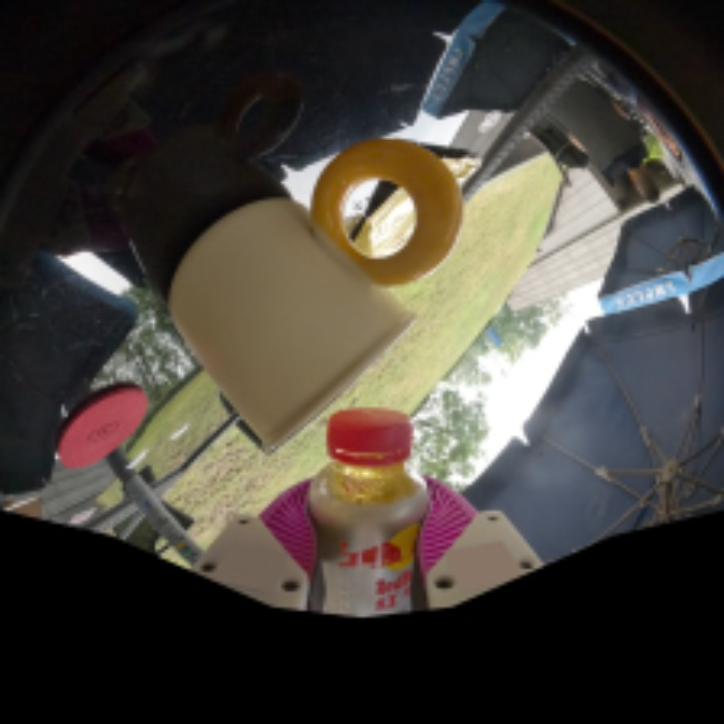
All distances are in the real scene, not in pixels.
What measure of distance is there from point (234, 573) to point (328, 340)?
0.257ft

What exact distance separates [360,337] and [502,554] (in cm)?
8.5

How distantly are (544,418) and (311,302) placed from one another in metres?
2.213

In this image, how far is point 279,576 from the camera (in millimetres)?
64

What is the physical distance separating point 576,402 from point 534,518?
38.62 inches

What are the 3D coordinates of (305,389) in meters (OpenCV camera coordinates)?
(-0.015, 0.007, 0.073)

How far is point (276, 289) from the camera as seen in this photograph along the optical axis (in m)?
0.071

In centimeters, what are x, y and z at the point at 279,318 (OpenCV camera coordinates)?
(-2.2, -1.1, 7.1)

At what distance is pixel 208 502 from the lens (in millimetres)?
2767

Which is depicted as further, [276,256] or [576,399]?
[576,399]

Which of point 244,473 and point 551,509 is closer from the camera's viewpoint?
point 551,509

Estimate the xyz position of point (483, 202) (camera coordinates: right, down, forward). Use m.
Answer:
(1.556, -2.057, 2.982)

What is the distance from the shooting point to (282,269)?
0.071 m

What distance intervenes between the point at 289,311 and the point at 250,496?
3918mm

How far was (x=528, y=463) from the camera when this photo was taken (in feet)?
5.348

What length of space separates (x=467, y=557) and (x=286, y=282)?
0.101m

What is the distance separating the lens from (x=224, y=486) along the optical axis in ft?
9.354

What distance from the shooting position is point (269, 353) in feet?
0.237

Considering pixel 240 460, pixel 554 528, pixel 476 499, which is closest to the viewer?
pixel 554 528

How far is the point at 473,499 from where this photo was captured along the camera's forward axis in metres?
1.595

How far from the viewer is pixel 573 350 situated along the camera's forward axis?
1.891 m

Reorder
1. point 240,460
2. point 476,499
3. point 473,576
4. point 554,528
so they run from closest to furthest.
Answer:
point 473,576 → point 554,528 → point 476,499 → point 240,460

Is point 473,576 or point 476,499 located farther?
point 476,499
